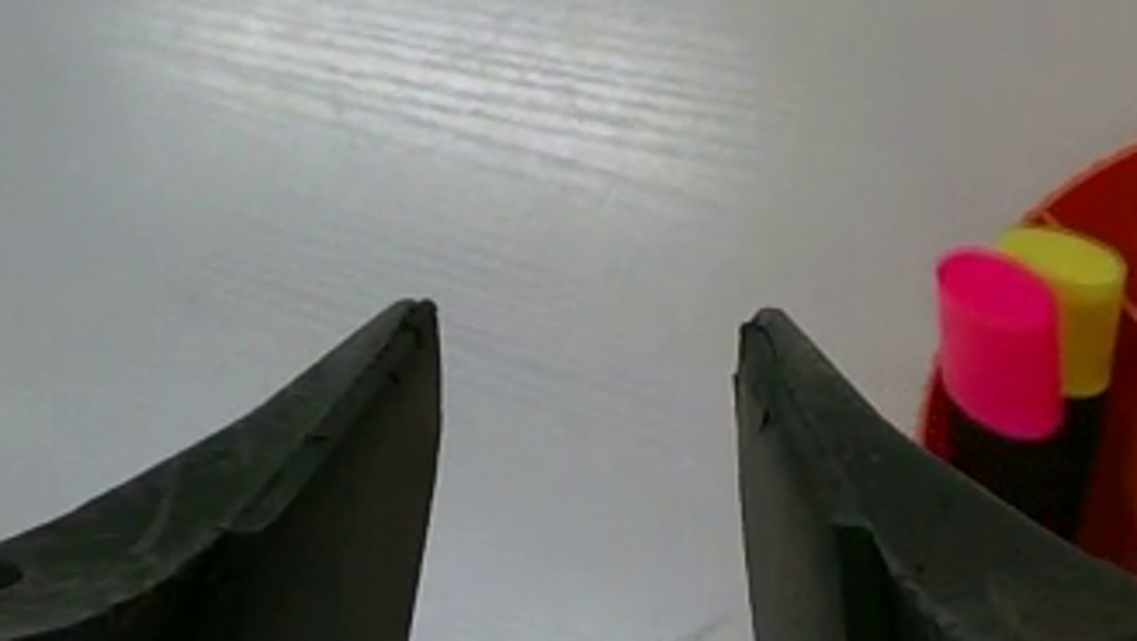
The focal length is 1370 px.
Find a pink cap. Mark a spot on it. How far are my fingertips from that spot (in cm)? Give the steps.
Where the fingertips would meet: at (583, 335), depth ≈ 14.9 cm
Pink cap: at (996, 306), depth ≈ 25.4 cm
Forward = object depth − fingertip depth = 25.4 − 14.9 = 10.5 cm
Right of the fingertips ≈ 7.3 cm
Down from the fingertips ≈ 0.8 cm
Distance = √(forward² + right² + down²) = √(10.5² + 7.3² + 0.8²) = 12.8 cm
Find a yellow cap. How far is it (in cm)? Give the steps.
Position in the image: (1086, 275)
Edges: (1049, 231), (1112, 362)
Apparent span = √((1112 − 1049)² + (362 − 231)²) = 145 px
Physical span ≈ 2.8 cm
Depth = focal length × physical span / apparent span = 1370 × 2.8 / 145 = 26.5 cm
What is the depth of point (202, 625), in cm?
7.2
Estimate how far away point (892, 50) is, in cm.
37.9
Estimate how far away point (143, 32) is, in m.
0.442
